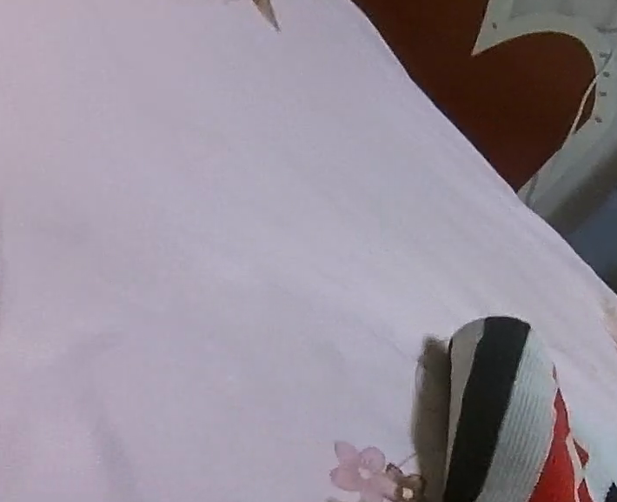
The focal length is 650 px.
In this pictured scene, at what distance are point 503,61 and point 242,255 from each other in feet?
5.113

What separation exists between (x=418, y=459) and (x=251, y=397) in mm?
60

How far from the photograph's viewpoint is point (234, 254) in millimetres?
218

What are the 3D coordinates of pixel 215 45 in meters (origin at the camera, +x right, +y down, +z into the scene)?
(-0.047, -0.102, 0.311)

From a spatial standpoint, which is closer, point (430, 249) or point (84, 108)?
point (84, 108)

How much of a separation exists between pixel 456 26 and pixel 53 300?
167.7 centimetres

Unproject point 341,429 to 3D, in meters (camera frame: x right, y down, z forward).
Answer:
(0.010, 0.053, 0.189)

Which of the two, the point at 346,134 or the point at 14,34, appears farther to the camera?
the point at 346,134

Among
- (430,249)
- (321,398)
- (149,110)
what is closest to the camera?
(321,398)

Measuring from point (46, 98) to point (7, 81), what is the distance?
0.052 ft

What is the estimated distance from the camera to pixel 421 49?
5.594 ft

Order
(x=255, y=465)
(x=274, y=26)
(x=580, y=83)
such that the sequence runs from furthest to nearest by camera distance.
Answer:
(x=580, y=83) → (x=274, y=26) → (x=255, y=465)

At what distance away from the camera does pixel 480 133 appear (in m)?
1.648

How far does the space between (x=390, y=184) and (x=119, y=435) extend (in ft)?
0.757

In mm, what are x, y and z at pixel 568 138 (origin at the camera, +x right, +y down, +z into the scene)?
(644, -303, 1550)

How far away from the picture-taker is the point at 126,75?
246mm

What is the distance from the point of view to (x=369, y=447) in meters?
0.189

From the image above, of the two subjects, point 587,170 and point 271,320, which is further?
point 587,170

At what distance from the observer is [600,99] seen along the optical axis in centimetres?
150.6

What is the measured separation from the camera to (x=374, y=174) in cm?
34.0

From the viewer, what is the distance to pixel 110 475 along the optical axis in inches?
5.36

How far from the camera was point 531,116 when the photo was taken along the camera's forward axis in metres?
1.581

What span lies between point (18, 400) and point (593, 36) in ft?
5.504
